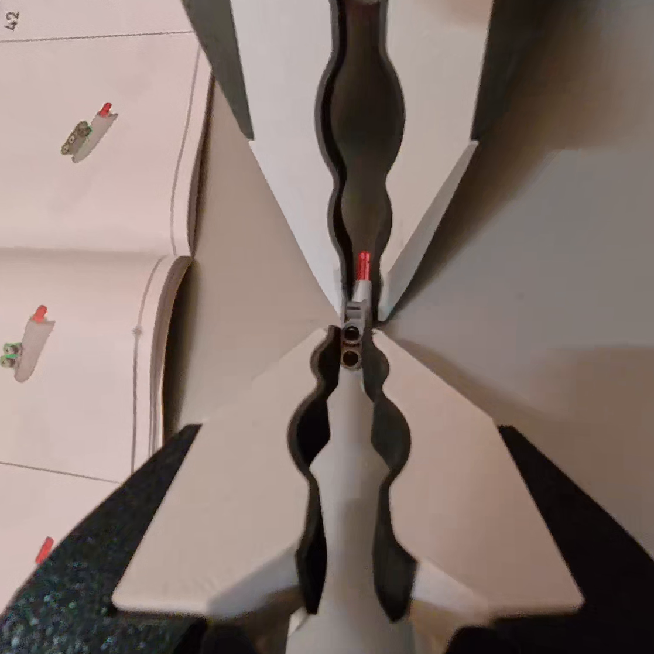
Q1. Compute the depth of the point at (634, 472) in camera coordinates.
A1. 5.7 in

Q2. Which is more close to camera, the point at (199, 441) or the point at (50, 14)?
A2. The point at (199, 441)

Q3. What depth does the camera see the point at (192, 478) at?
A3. 3.2 in

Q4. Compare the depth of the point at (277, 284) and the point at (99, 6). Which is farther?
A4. The point at (99, 6)

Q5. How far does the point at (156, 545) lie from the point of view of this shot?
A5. 2.7 in

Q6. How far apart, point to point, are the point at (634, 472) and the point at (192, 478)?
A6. 5.6 in

